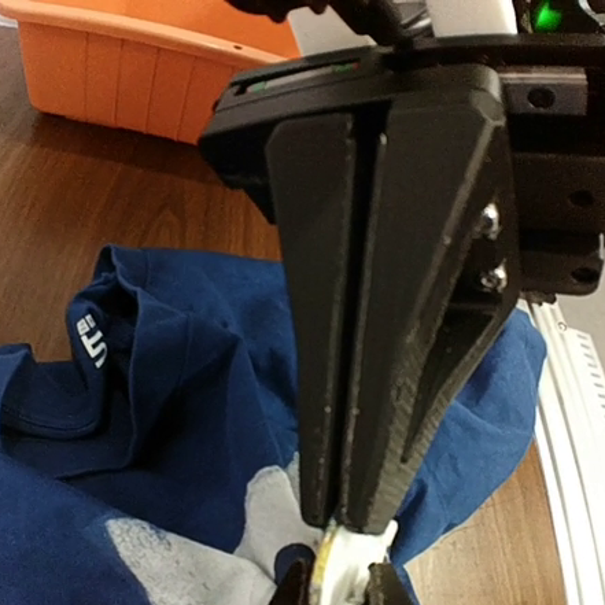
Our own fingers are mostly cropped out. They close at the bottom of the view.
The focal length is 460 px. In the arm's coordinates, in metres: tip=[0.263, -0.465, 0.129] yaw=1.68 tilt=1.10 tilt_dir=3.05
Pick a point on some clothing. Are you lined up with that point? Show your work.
Clothing: pixel (95, 504)
Where the gripper would land if lowered vertically: (341, 582)
Error right in the image ~ -0.063 m
Error up in the image ~ 0.021 m
Image right, in the arm's axes = (cos(yaw), sin(yaw)) = (cos(1.68), sin(1.68)) = (-0.109, 0.994)
Image up, in the arm's axes = (-sin(yaw), cos(yaw)) = (-0.994, -0.109)
Move = error right * image right + error up * image up = -0.063 * (-0.109, 0.994) + 0.021 * (-0.994, -0.109) = (-0.014, -0.065) m
Target = tip + move = (0.263, -0.465) + (-0.014, -0.065) = (0.249, -0.530) m
Length of the move = sqrt((-0.014)**2 + (-0.065)**2) = 0.066 m
Lined up (within 0.02 m)? 0.066 >= 0.02, so no
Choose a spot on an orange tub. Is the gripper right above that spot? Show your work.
Orange tub: pixel (137, 65)
Where the gripper would land if lowered vertically: (341, 582)
Error right in the image ~ -0.132 m
Error up in the image ~ 0.281 m
Image right, in the arm's axes = (cos(yaw), sin(yaw)) = (cos(1.68), sin(1.68)) = (-0.109, 0.994)
Image up, in the arm's axes = (-sin(yaw), cos(yaw)) = (-0.994, -0.109)
Move = error right * image right + error up * image up = -0.132 * (-0.109, 0.994) + 0.281 * (-0.994, -0.109) = (-0.265, -0.162) m
Target = tip + move = (0.263, -0.465) + (-0.265, -0.162) = (-0.002, -0.627) m
Length of the move = sqrt((-0.265)**2 + (-0.162)**2) = 0.311 m
Lined up (within 0.02 m)? 0.311 >= 0.02, so no
